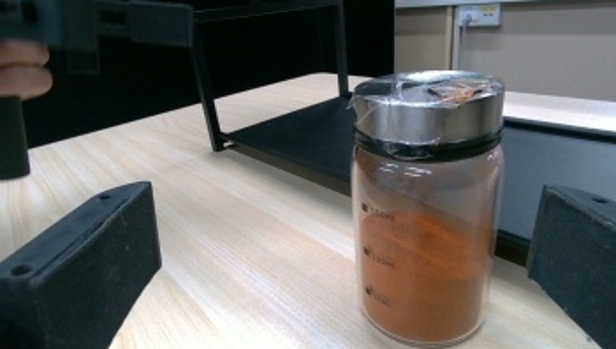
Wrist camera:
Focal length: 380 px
Estimate the distance that separates point [152, 231] and point [55, 122].
(1) 18 inches (2) 31 inches (3) 11 inches (4) 54 inches
4
Between point [152, 231] and point [41, 124], which is at greater depth?
(1) point [41, 124] (2) point [152, 231]
1
Would point [516, 148] be more than 6 inches from the camera in this shot?
(1) Yes (2) No
1
How far from the camera would you say point [169, 265] is?
(1) 10 inches (2) 17 inches
1
What's the range from the camera to point [51, 133]?
(1) 71 inches (2) 48 inches (3) 32 inches (4) 22 inches
2
